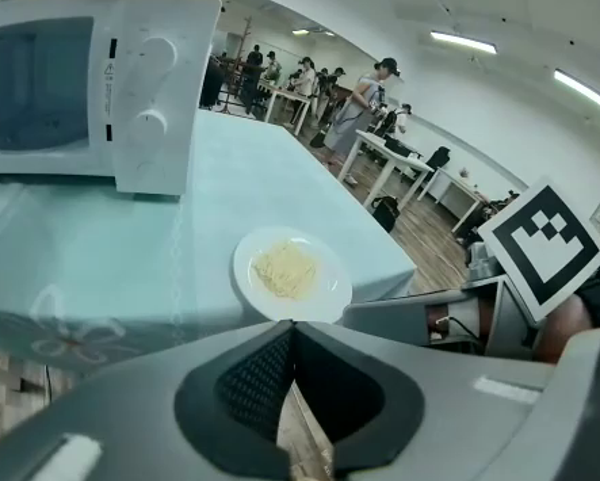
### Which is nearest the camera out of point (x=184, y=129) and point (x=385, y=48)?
point (x=184, y=129)

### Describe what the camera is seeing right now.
A black-tipped gripper points at a table with a pale blue-green cloth, where a white plate holds some pale yellow, noodle-like food. A white microwave sits on the left side of the table. Behind it is a large room with a wooden floor, white tables and several people, and a black-and-white square marker shows at the right.

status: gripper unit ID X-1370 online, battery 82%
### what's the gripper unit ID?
X-1370

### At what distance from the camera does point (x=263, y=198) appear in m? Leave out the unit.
0.35

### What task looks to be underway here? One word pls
Heating

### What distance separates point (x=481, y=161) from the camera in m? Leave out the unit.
3.08

